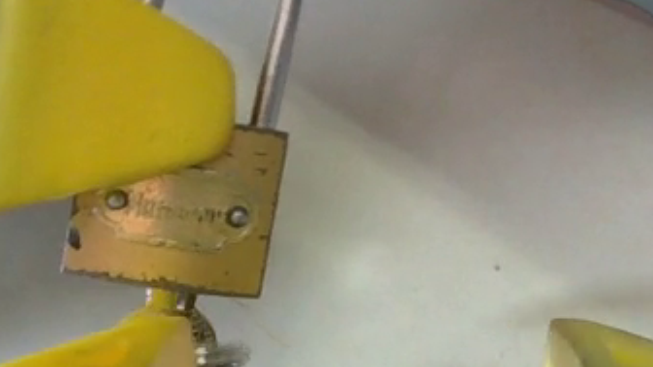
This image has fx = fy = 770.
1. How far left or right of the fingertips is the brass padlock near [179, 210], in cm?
2.5 cm left, approximately.
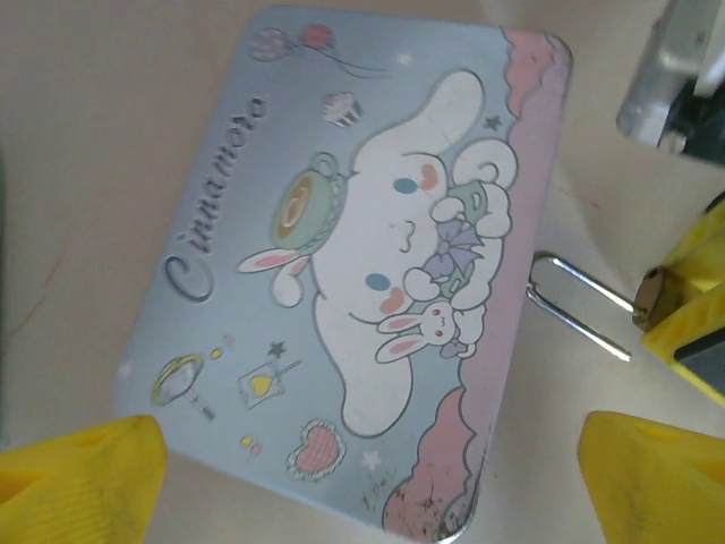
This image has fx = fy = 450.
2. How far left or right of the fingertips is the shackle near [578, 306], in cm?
9.7 cm right, approximately.
